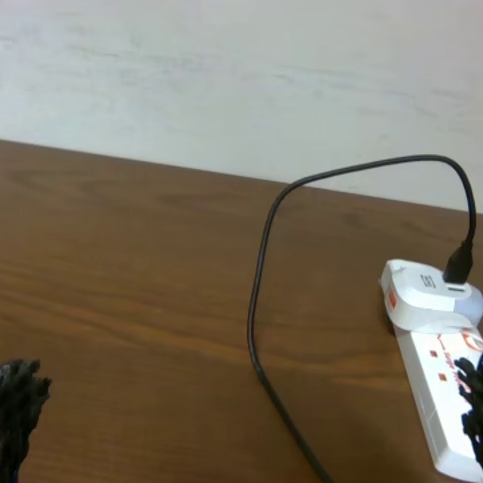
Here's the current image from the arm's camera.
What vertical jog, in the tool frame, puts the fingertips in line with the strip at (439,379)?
Shift 5.4 in down.
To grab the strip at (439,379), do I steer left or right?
Looks like right.
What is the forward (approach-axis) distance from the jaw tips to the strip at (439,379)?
6.2 in from the fingertips.
